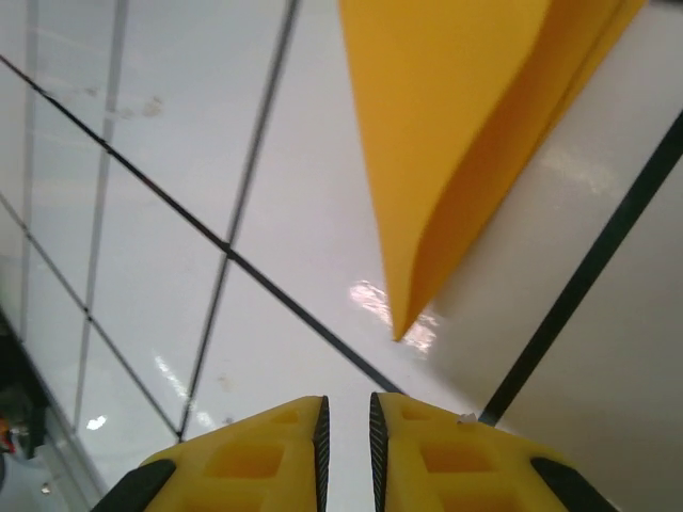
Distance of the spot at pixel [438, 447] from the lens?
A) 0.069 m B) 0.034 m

A

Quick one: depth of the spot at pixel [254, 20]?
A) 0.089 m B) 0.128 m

B

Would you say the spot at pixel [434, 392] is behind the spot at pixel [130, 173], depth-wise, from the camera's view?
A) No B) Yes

A

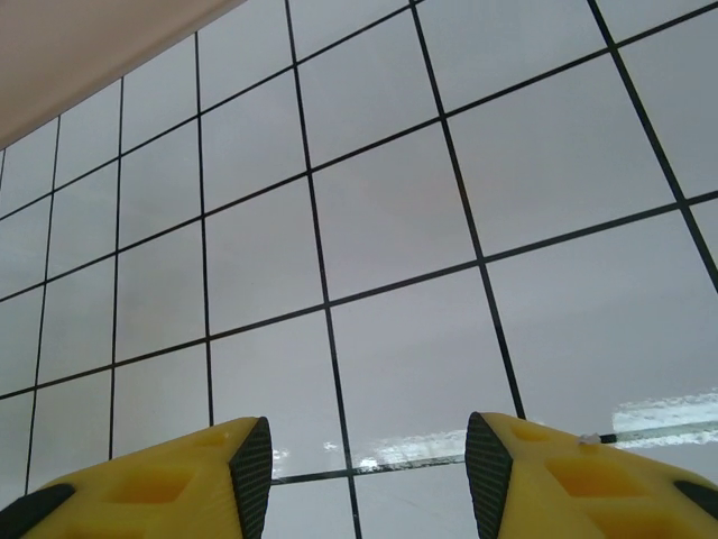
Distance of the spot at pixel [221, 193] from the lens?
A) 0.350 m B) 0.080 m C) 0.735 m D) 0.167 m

A

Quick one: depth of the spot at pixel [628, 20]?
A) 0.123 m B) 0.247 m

B

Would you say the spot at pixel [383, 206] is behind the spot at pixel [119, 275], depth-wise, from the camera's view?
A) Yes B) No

B

